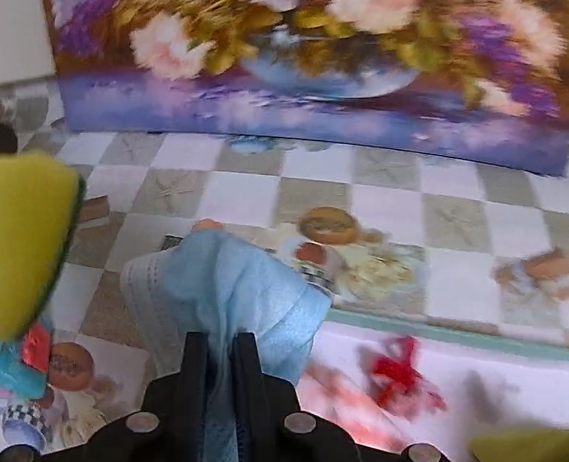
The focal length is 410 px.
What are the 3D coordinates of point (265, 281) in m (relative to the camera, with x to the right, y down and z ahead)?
(-0.006, 0.016, 0.127)

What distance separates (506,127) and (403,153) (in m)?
0.115

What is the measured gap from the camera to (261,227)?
0.340 meters

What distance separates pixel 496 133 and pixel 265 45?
0.244m

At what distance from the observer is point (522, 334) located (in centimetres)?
27.5

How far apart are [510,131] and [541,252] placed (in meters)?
0.124

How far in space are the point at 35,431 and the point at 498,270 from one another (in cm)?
38.9

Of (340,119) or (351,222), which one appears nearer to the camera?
(351,222)

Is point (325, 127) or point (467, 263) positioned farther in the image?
point (325, 127)

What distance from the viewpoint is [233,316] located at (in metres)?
0.121

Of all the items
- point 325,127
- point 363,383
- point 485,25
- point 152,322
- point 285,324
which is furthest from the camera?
point 325,127

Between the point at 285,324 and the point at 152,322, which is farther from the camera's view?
the point at 152,322

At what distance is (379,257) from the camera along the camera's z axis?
0.320 m

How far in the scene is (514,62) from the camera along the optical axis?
0.318 metres

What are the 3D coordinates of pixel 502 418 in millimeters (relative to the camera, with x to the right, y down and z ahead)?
(161, 129, 236)

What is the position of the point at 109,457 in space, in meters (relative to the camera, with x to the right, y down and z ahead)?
(-0.030, 0.041, 0.059)

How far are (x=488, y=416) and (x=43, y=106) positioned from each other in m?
0.603

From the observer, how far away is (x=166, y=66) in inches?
14.77

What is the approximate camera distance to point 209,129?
413mm

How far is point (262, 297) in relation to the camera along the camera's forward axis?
0.124 m

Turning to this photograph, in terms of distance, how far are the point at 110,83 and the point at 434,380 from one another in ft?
1.372

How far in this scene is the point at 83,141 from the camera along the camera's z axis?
42.5 cm

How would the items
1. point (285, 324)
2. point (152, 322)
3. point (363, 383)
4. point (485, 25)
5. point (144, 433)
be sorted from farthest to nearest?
point (485, 25) → point (363, 383) → point (152, 322) → point (285, 324) → point (144, 433)
